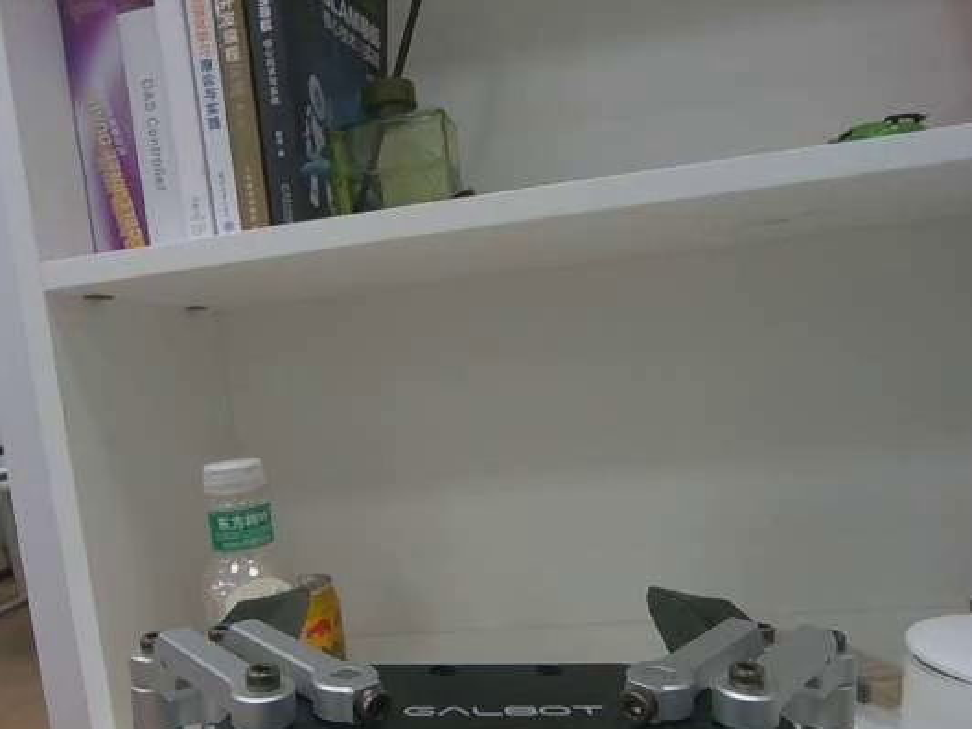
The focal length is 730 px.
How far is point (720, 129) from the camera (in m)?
0.60
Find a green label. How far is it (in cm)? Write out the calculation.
Location: (242, 527)
Edges: (210, 534), (272, 523)
Size in the image = √((272 − 210)² + (534 − 523)²) = 63 px
True size ≈ 4.0 cm
Depth = focal length × true size / size in the image = 730 × 4.0 / 63 = 46.3 cm
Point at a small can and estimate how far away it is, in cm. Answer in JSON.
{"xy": [323, 617], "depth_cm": 55.8}
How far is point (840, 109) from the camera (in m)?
0.58
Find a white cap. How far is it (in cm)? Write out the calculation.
Location: (232, 475)
Edges: (203, 481), (263, 472)
Size in the image = √((263 − 203)² + (481 − 472)²) = 61 px
True size ≈ 3.9 cm
Depth = focal length × true size / size in the image = 730 × 3.9 / 61 = 46.7 cm
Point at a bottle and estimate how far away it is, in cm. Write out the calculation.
Location: (393, 159)
Edges: (329, 150), (455, 133)
Size in the image = √((455 − 329)² + (150 − 133)²) = 127 px
True size ≈ 9.3 cm
Depth = focal length × true size / size in the image = 730 × 9.3 / 127 = 53.5 cm
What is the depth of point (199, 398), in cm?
64.2
